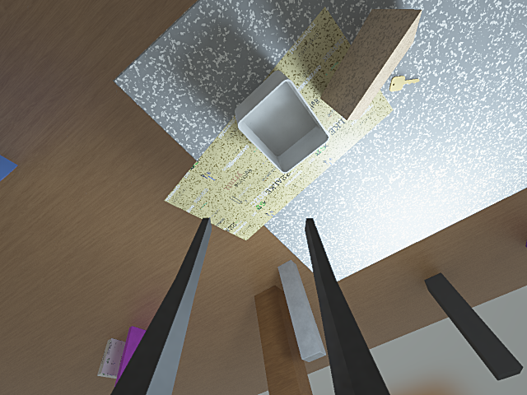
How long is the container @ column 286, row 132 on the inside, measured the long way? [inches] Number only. 5.3
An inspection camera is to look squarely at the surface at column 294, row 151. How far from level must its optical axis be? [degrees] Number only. 0
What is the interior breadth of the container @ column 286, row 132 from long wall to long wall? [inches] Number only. 4.2
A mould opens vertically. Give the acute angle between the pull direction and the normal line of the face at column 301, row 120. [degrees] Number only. 0
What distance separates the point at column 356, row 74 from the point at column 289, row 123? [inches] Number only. 5.7
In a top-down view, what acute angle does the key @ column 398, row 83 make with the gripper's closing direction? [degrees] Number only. 5
